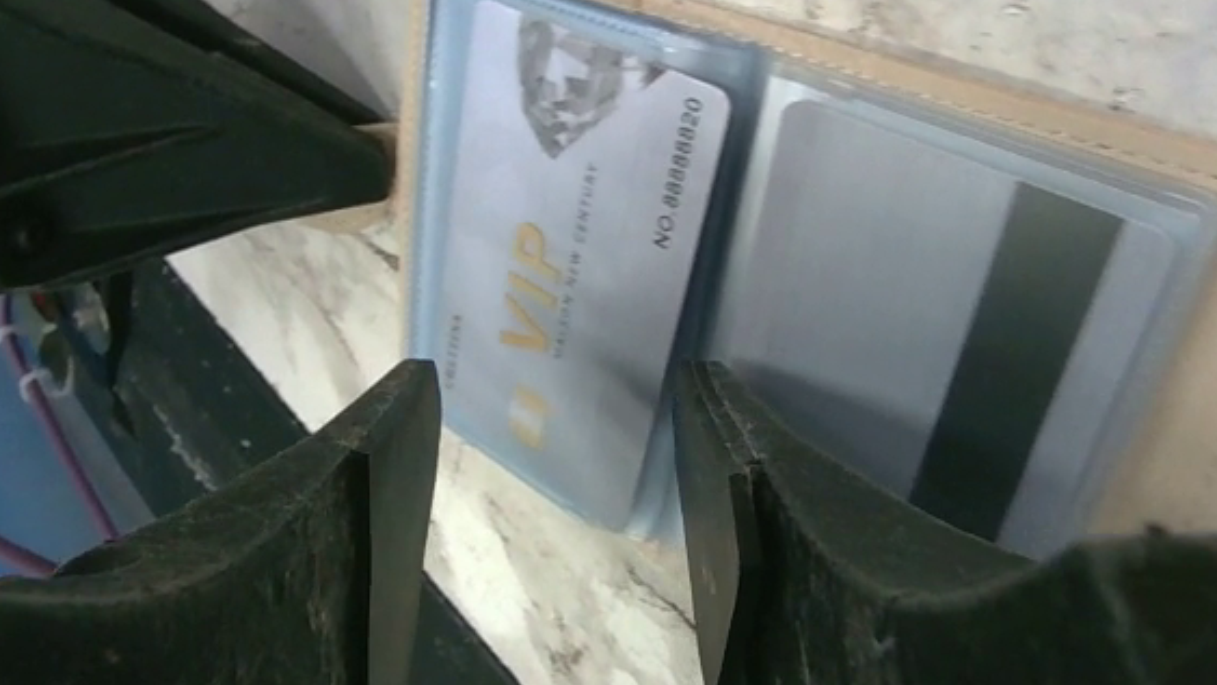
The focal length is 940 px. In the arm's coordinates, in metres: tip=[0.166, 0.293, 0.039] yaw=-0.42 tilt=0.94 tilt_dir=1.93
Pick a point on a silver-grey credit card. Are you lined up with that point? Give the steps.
Silver-grey credit card: pixel (591, 126)
Spot straight below the gripper: (628, 351)
Error right in the image ≈ -0.006 m
Error up in the image ≈ 0.038 m
Image right, in the arm's axes = (cos(yaw), sin(yaw)) = (cos(-0.42), sin(-0.42)) = (0.913, -0.408)
Image up, in the arm's axes = (-sin(yaw), cos(yaw)) = (0.408, 0.913)
Move = error right × image right + error up × image up = -0.006 × (0.913, -0.408) + 0.038 × (0.408, 0.913) = (0.010, 0.037) m
Target = tip + move = (0.166, 0.293) + (0.010, 0.037) = (0.176, 0.330) m
Distance to move = √(0.010² + 0.037²) = 0.038 m
Lined up (within 0.02 m)? 0.038 ≥ 0.02, so no
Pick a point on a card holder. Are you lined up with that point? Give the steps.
Card holder: pixel (967, 273)
Spot straight below the gripper: (628, 351)
Error right in the image ≈ 0.054 m
Error up in the image ≈ 0.022 m
Image right, in the arm's axes = (cos(yaw), sin(yaw)) = (cos(-0.42), sin(-0.42)) = (0.913, -0.408)
Image up, in the arm's axes = (-sin(yaw), cos(yaw)) = (0.408, 0.913)
Move = error right × image right + error up × image up = 0.054 × (0.913, -0.408) + 0.022 × (0.408, 0.913) = (0.058, -0.002) m
Target = tip + move = (0.166, 0.293) + (0.058, -0.002) = (0.224, 0.291) m
Distance to move = √(0.058² + (-0.002)²) = 0.058 m
Lined up (within 0.02 m)? 0.058 ≥ 0.02, so no
